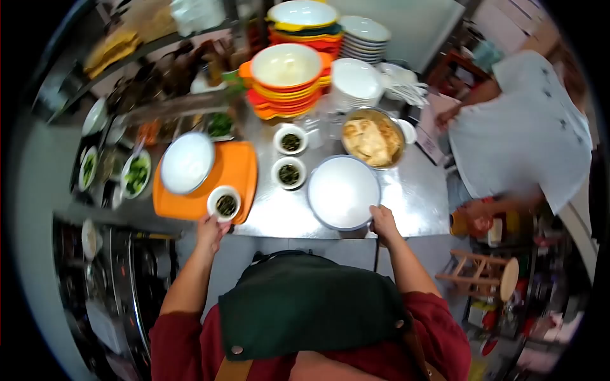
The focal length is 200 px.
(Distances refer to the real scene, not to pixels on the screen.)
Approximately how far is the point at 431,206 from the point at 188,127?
92.4cm

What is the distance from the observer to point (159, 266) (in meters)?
0.892

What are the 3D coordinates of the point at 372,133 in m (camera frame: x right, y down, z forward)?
(0.196, -0.184, 0.548)

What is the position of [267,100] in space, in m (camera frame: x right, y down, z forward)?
(-0.110, -0.254, 0.484)

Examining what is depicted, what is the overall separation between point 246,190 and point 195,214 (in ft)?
0.738

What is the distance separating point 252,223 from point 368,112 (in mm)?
1602

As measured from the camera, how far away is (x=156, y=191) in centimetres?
52.6

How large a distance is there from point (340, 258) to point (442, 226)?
80.4cm

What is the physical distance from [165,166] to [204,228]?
0.836ft

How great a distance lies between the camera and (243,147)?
57.5 cm

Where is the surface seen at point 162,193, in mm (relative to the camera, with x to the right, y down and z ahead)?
(-501, -1, 539)

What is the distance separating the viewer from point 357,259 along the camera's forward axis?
129.8cm

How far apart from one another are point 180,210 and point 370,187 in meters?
0.624

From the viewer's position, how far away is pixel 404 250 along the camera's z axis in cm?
40.1

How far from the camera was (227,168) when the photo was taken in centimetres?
57.4

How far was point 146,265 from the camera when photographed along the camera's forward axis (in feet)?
2.697

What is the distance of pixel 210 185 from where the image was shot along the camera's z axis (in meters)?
0.578

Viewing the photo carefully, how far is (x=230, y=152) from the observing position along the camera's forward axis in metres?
0.577
